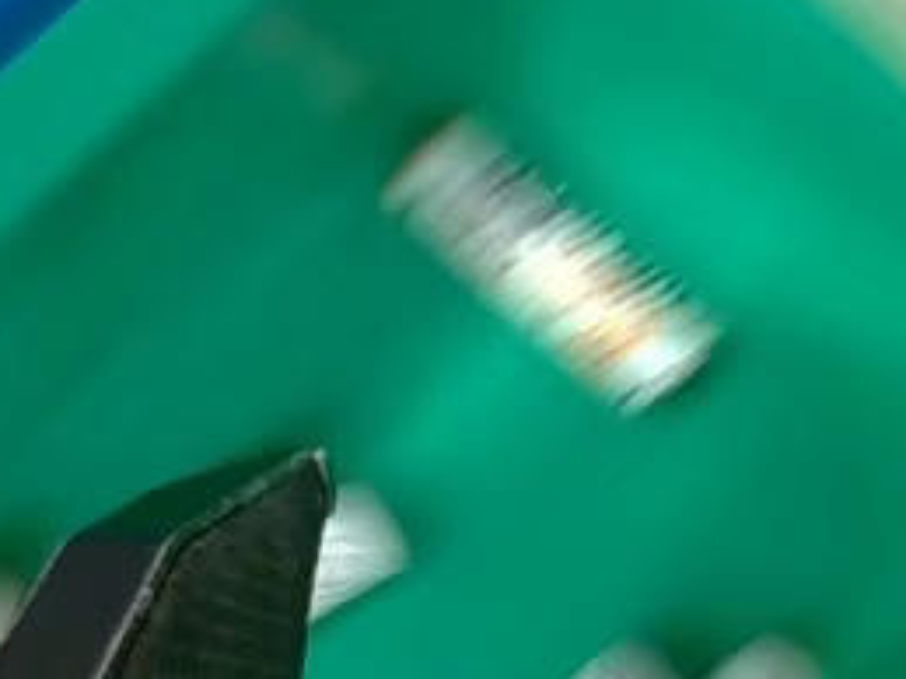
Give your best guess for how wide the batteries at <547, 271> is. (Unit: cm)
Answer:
approx. 2.0 cm
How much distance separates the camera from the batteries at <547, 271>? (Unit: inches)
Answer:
approx. 8.1 in
